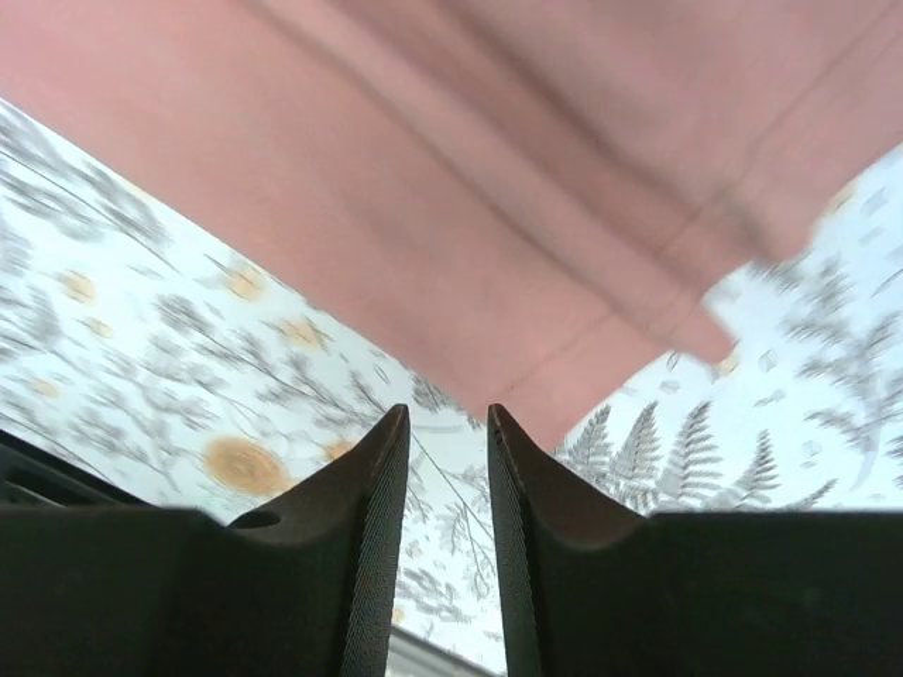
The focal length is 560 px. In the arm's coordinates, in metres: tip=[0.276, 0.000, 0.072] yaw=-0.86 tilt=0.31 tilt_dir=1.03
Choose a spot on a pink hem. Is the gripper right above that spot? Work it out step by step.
Pink hem: at (466, 169)
Going straight down, the gripper lands at: (465, 306)
Gap right in the picture ~ 0.000 m
Gap up in the picture ~ 0.049 m
Picture right, in the arm's axes = (cos(yaw), sin(yaw)) = (cos(-0.86), sin(-0.86)) = (0.652, -0.758)
Picture up, in the arm's axes = (-sin(yaw), cos(yaw)) = (0.758, 0.652)
Move = gap right * picture right + gap up * picture up = 0.000 * (0.652, -0.758) + 0.049 * (0.758, 0.652) = (0.037, 0.032) m
Target = tip + move = (0.276, 0.000) + (0.037, 0.032) = (0.313, 0.032) m
Length of the move = sqrt(0.037**2 + 0.032**2) = 0.049 m
Lined up (within 0.02 m)? 0.049 >= 0.02, so no
